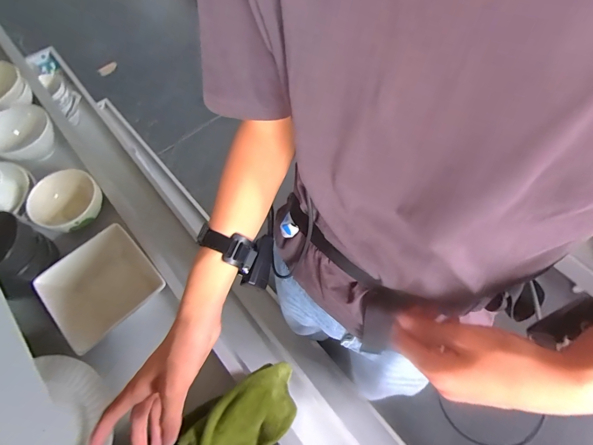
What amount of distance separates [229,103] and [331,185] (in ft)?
0.498

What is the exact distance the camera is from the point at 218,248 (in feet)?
1.220

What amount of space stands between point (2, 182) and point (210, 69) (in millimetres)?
476

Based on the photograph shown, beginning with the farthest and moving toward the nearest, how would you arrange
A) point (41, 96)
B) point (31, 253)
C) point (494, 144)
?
point (41, 96) → point (31, 253) → point (494, 144)

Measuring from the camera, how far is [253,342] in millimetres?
797

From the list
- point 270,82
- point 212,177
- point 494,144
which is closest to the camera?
point 494,144

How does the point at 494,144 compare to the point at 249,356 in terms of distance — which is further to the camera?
the point at 249,356

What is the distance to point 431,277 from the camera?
0.302 metres

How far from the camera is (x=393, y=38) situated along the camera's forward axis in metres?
0.183

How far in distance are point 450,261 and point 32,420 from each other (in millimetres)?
513

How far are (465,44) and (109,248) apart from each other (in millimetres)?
547

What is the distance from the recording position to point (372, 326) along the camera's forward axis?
37.4 cm

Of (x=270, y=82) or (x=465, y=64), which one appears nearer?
(x=465, y=64)

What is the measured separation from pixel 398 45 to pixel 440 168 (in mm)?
92

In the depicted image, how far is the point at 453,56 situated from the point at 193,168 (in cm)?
178.5

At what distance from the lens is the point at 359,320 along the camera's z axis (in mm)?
382

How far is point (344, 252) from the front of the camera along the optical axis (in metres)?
0.359

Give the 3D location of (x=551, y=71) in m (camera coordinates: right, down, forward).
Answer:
(0.121, -0.072, 0.153)

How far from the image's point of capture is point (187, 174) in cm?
178.2

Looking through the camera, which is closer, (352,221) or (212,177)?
(352,221)

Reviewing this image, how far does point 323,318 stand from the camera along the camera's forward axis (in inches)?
19.75

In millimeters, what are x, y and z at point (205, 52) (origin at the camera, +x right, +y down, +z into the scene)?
(-90, -167, 315)

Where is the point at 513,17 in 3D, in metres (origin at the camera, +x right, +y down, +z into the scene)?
(0.098, -0.093, 0.146)
